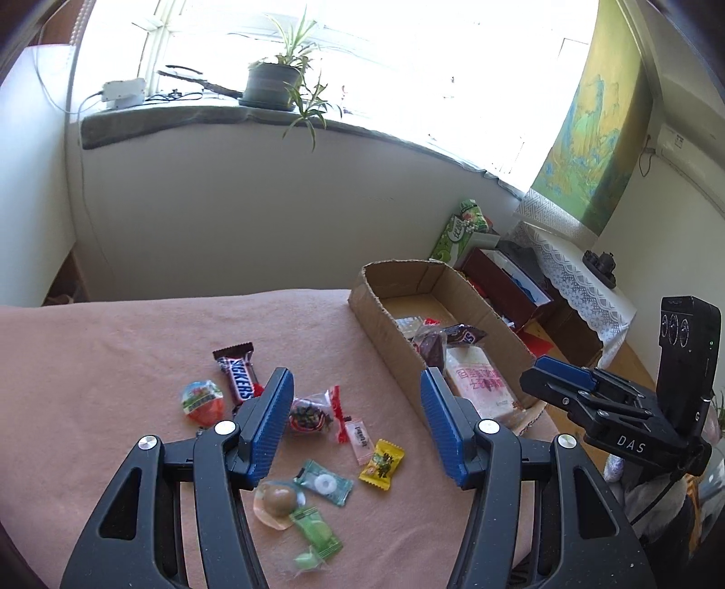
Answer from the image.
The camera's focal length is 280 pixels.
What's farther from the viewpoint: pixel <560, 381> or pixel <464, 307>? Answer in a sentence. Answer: Comparing pixel <560, 381> with pixel <464, 307>, the object at greater depth is pixel <464, 307>.
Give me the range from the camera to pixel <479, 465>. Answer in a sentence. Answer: As far as I can tell, pixel <479, 465> is 6.4 centimetres from the camera.
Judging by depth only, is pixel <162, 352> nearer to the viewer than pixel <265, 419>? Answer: nope
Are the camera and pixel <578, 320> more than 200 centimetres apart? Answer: nope
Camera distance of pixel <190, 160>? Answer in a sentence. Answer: Relative to the camera, pixel <190, 160> sits at a depth of 48.1 centimetres.
